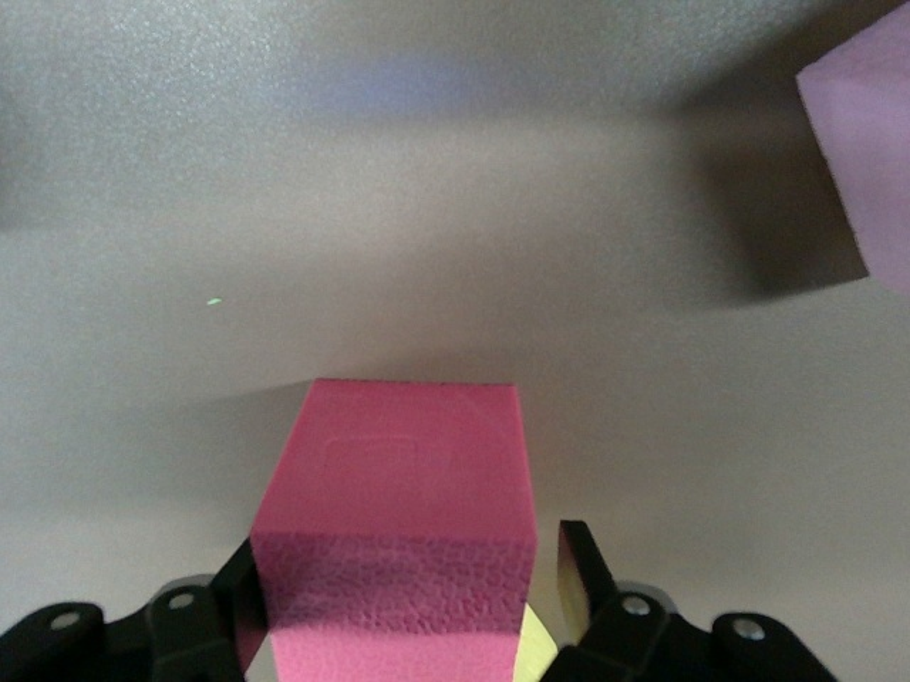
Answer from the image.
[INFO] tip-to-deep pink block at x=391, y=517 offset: Left by 4 mm; up by 29 mm; back by 43 mm.
